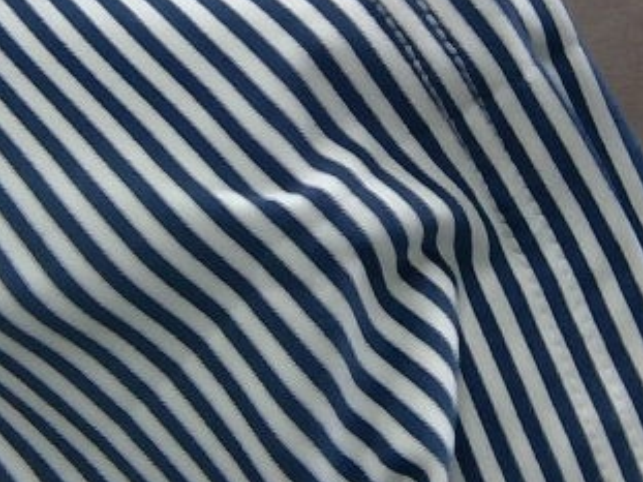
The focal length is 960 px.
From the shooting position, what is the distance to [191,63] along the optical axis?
0.16 m

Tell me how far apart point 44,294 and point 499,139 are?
8.0 centimetres

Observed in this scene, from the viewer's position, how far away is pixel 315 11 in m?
0.16

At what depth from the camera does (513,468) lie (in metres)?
0.16

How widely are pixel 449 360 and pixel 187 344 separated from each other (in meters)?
0.04

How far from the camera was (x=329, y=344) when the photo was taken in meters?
0.16

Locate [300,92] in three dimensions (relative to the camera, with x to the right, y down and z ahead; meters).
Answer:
(-0.004, -0.026, 0.163)

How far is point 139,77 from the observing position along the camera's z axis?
0.17 metres

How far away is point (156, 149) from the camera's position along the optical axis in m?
0.16

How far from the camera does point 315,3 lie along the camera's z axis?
16.5 cm

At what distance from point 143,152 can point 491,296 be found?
0.06 m

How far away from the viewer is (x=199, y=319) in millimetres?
158

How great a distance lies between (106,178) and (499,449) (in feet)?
0.26

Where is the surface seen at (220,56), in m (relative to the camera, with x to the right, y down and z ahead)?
(-0.018, -0.032, 0.163)

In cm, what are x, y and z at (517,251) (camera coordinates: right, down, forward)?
(3.4, 0.2, 16.6)

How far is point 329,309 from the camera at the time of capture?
6.19 inches

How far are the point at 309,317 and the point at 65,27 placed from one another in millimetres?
68

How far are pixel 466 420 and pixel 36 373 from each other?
0.07 meters
